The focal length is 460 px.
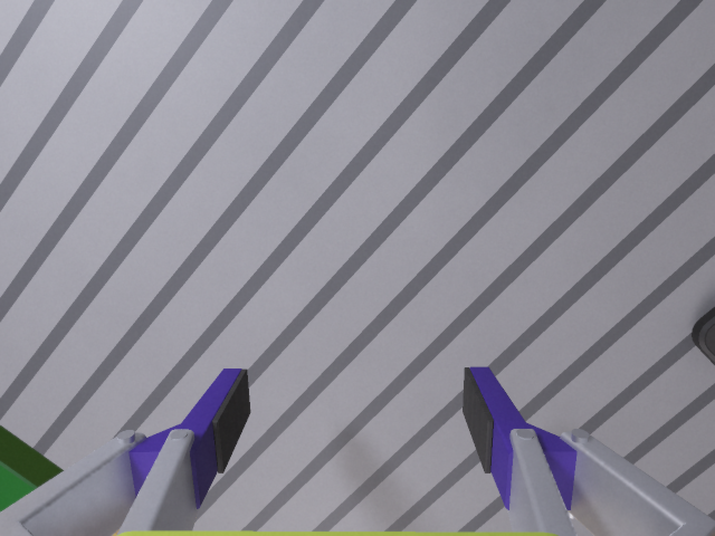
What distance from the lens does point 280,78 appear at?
0.655ft

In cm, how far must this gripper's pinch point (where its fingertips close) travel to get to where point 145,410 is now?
13.0

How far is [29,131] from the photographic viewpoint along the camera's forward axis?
0.687 feet

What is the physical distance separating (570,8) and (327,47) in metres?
0.10

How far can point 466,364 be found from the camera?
228 millimetres

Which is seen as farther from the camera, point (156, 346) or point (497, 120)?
point (156, 346)

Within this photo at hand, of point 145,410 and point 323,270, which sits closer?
point 323,270

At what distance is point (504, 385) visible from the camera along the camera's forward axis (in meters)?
0.23

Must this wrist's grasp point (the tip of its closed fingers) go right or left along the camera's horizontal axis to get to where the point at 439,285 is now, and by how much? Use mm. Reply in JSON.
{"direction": "right", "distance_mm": 40}

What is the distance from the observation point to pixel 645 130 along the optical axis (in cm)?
19.9

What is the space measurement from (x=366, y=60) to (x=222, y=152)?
0.07m

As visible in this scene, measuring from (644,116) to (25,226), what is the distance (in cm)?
28.5

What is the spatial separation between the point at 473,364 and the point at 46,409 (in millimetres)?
223

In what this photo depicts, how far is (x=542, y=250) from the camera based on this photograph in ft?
0.70

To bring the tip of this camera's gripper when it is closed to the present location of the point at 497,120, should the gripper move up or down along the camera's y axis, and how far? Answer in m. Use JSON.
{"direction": "up", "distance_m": 0.111}

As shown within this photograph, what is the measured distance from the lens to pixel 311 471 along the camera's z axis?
0.25 meters

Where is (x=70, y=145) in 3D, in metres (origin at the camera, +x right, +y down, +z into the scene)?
(-0.130, -0.056, 0.210)

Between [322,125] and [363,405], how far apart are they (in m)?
0.14

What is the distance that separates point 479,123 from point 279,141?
8.8cm

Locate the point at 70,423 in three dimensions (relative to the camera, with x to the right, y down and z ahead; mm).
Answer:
(-152, 83, 245)

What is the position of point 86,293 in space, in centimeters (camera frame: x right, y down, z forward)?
(-13.3, 1.2, 22.7)

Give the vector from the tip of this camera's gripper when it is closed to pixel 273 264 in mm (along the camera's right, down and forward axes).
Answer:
(-39, -49, 42)

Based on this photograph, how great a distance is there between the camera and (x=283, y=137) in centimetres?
20.6

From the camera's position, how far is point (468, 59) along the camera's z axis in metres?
0.20

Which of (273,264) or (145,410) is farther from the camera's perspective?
(145,410)
